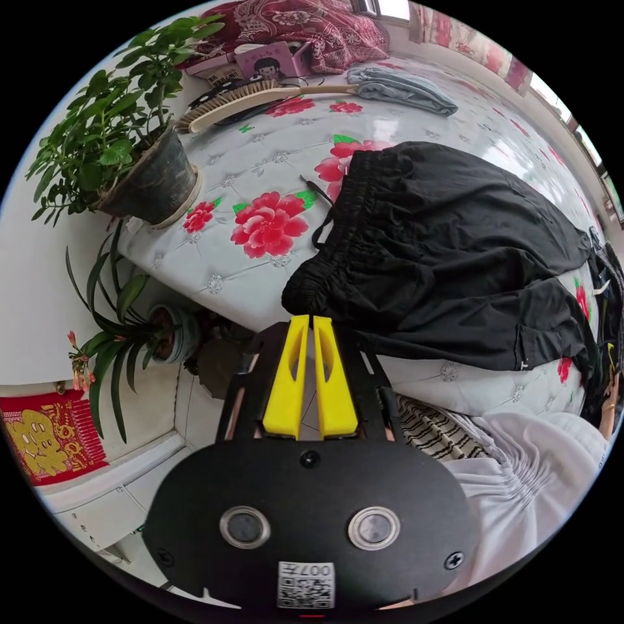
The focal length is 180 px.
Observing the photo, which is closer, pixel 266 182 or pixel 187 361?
pixel 266 182

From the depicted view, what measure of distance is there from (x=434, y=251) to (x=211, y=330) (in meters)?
1.015

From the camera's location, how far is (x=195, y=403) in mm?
1184

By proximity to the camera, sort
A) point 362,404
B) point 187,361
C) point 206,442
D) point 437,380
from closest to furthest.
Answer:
point 362,404 → point 437,380 → point 187,361 → point 206,442

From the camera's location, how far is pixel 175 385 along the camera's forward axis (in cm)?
121.0

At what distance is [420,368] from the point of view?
0.207 m

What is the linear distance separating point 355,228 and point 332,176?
117 mm

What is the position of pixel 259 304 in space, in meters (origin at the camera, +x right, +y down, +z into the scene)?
(-0.076, -0.016, 0.248)

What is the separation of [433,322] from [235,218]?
1.109 feet

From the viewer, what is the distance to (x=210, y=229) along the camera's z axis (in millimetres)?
272

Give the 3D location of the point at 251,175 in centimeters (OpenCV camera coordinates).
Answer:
(-11.8, -26.6, 27.3)

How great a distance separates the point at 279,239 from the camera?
0.250 m

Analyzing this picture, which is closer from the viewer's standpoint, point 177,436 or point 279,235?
point 279,235

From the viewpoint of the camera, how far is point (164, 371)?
1.062 meters

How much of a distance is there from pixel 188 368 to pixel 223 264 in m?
0.901

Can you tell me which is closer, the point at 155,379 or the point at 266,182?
the point at 266,182

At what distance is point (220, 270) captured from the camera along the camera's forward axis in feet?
0.851

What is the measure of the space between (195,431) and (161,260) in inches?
62.99

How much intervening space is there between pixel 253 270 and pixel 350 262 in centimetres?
13.7

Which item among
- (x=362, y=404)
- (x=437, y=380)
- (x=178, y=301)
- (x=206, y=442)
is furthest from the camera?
(x=206, y=442)

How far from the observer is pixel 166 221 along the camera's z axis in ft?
0.884

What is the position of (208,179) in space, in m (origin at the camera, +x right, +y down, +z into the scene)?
(-0.231, -0.300, 0.293)

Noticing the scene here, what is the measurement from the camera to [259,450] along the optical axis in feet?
0.154
